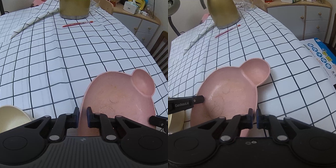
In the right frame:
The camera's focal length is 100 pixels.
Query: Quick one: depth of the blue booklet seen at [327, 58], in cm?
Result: ~51.0 centimeters.
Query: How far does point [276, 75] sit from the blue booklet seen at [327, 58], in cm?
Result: ~58.7 centimeters.
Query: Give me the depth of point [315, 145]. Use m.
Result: ~0.040 meters.
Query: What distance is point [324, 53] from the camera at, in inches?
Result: ~21.0 inches.
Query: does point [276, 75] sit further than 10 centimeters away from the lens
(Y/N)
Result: Y.
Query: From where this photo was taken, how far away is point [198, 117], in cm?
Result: ~17.7 centimeters.
